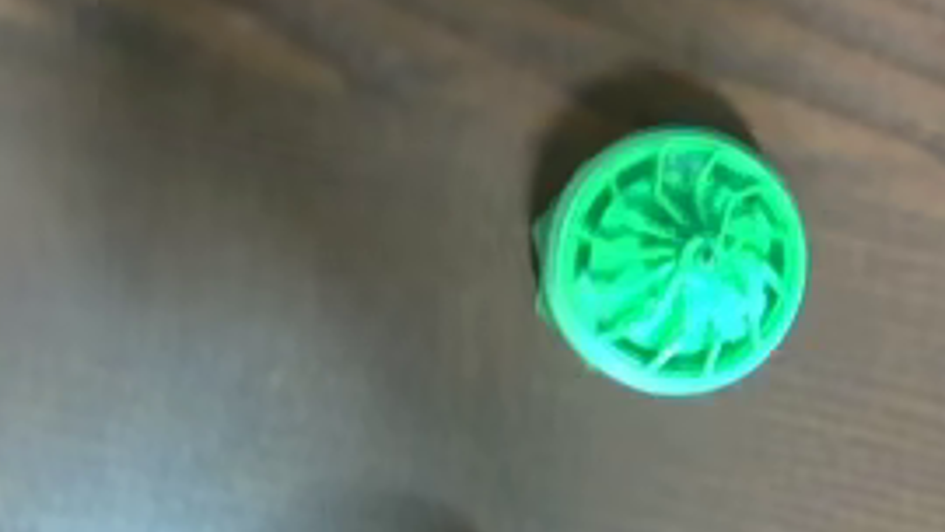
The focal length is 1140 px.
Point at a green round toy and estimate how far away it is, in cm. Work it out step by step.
Position in the image: (666, 236)
Edge pixels: (571, 181), (779, 340)
Apparent size = sqrt((779 - 571)^2 + (340 - 181)^2) = 262 px
Actual size: about 5.2 cm
Distance from the camera = focal length * actual size / apparent size = 1140 * 5.2 / 262 = 22.6 cm
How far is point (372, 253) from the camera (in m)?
0.243
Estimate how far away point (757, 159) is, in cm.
22.3
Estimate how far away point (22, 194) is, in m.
0.238
